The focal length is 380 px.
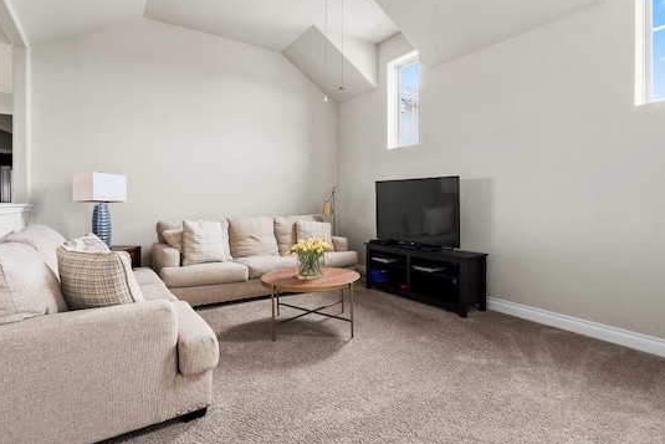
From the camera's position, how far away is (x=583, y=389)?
6.87 ft

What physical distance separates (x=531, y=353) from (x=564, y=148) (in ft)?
5.52

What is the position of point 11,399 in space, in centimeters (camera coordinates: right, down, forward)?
(-120, 67, 146)

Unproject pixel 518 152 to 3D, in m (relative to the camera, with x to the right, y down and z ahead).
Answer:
(1.71, -0.64, 3.43)

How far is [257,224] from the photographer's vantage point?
4.75 meters

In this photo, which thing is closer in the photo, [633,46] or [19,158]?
[633,46]

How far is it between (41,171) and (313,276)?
317 centimetres

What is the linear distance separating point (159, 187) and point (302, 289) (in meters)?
2.75

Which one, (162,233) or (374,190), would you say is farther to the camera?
(374,190)

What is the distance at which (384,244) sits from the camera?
451 cm

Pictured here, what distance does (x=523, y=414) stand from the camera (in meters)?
1.86

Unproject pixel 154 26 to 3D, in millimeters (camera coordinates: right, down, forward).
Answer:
(-2106, -2321, 4552)

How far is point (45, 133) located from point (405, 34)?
3.92 meters

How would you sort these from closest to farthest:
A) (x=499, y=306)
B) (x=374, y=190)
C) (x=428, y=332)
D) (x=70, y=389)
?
(x=70, y=389)
(x=428, y=332)
(x=499, y=306)
(x=374, y=190)

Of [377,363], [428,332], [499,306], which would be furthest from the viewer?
[499,306]

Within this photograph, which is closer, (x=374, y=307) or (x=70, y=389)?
(x=70, y=389)

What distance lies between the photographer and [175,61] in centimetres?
467

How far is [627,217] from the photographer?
2.71 meters

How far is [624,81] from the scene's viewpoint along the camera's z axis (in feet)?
8.85

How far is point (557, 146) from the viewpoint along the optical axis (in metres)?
3.13

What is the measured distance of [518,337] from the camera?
292cm

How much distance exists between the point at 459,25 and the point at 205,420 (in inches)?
150

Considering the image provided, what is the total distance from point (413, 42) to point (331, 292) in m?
2.90
